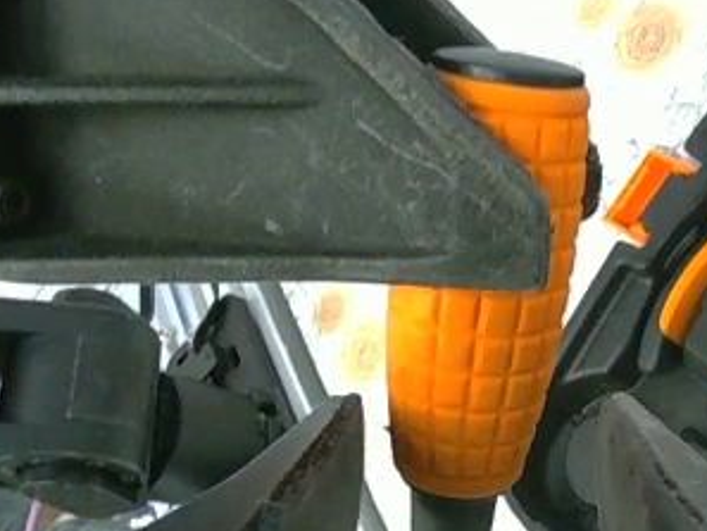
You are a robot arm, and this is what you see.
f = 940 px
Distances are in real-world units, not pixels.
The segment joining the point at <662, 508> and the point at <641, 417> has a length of 3 centimeters.
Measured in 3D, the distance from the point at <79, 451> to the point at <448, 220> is 30 centimeters.
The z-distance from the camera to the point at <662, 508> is 9 centimeters.
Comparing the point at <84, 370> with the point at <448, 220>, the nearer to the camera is the point at <448, 220>.
